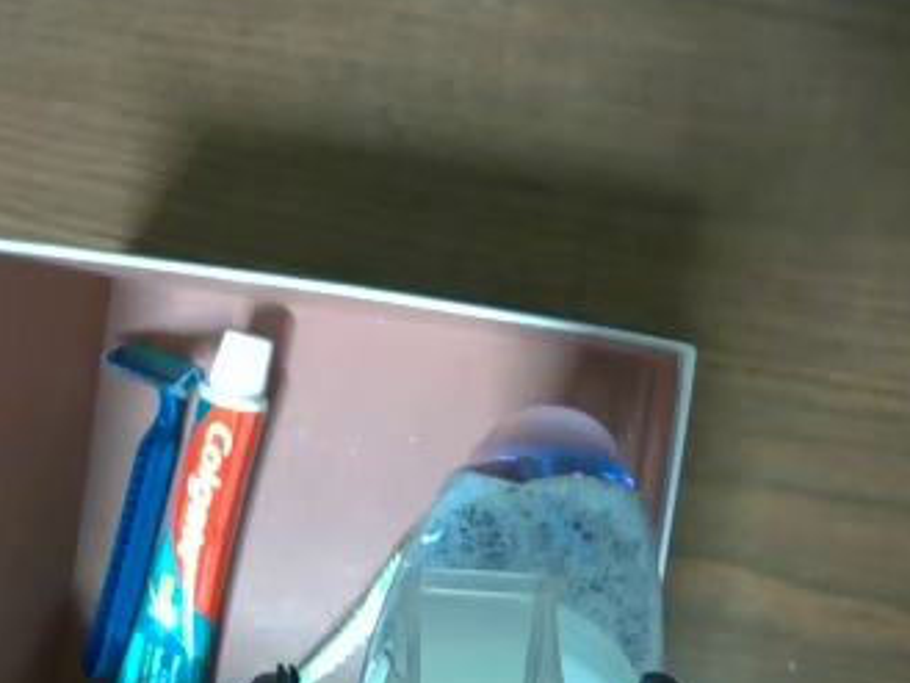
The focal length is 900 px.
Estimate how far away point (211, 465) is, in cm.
28.7
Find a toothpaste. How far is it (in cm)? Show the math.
Position in the image: (164, 673)
Edge pixels: (160, 529), (233, 543)
Size in the image = √((233 - 160)² + (543 - 529)²) = 74 px
Physical size ≈ 2.4 cm
Depth = focal length × physical size / size in the image = 900 × 2.4 / 74 = 29.2 cm
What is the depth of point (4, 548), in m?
0.269
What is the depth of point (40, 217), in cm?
31.3
